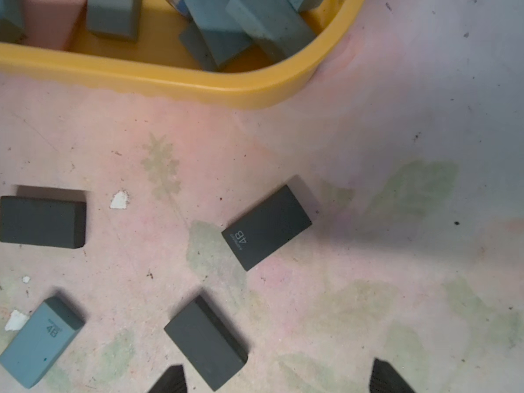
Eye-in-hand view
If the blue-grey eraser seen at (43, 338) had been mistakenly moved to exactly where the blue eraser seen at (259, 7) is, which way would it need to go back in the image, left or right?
Left
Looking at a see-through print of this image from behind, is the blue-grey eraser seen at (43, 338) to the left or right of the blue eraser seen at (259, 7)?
Right
